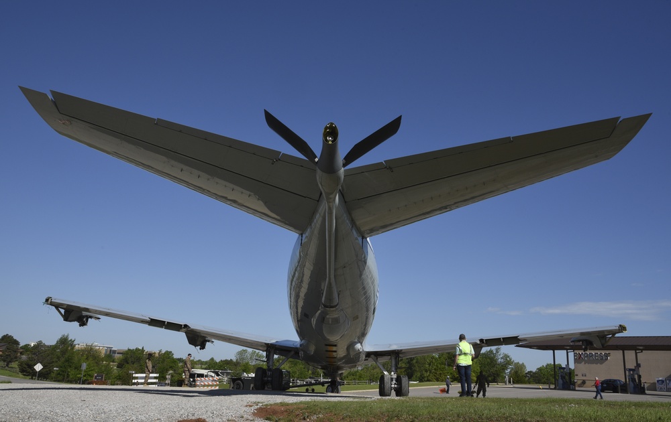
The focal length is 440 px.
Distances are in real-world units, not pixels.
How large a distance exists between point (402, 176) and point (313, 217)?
2289 millimetres

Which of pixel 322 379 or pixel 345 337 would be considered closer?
pixel 345 337

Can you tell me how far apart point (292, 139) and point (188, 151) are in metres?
1.88

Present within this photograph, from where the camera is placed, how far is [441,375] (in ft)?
236

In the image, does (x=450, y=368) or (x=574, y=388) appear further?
(x=450, y=368)

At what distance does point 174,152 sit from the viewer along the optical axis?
7645 millimetres

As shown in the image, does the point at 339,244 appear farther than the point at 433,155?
Yes

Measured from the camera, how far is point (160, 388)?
15.9m

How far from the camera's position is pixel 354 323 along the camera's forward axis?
12430 mm

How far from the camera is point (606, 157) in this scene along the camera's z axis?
6926 mm

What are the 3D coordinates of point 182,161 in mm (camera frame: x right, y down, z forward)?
(-2707, -882, 7754)

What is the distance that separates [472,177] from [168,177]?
5513mm

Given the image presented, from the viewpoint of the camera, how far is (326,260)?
1014 centimetres

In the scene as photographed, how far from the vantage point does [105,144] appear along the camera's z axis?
741 cm

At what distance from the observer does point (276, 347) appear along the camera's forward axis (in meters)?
17.3

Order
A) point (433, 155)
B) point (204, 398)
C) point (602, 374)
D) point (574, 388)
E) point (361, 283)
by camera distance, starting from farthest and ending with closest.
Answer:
point (602, 374) → point (574, 388) → point (361, 283) → point (204, 398) → point (433, 155)

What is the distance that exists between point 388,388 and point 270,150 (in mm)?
9218

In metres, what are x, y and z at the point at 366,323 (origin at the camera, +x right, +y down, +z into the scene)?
(0.93, 3.34, 13.07)

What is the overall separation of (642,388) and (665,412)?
3632 cm

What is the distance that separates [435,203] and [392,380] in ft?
27.0

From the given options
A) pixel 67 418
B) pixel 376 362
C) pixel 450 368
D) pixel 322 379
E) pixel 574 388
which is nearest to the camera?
pixel 67 418

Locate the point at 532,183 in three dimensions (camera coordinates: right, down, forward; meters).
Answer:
(3.49, -0.48, 7.79)

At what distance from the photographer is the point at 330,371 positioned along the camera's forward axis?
17.4 m
